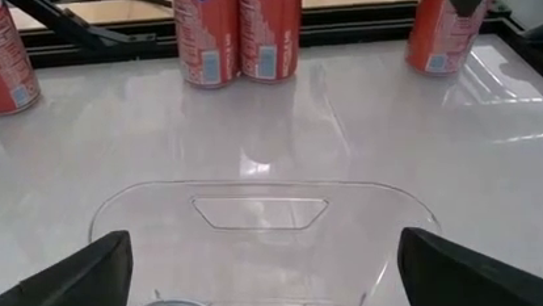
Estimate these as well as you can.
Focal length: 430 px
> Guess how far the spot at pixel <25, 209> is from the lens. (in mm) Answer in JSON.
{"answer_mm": 344}
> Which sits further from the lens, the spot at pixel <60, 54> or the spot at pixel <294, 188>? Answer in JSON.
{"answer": "spot at pixel <60, 54>"}
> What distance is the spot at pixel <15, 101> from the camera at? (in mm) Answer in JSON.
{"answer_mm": 429}
